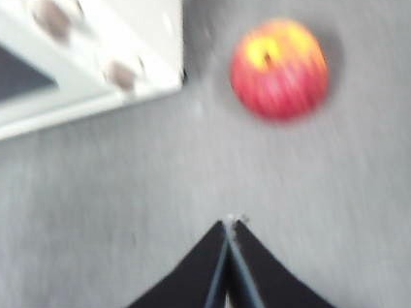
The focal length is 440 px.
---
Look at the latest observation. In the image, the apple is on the right.
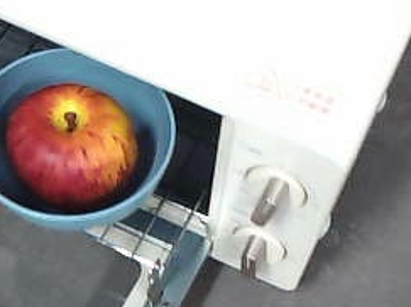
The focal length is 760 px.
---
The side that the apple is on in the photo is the left.
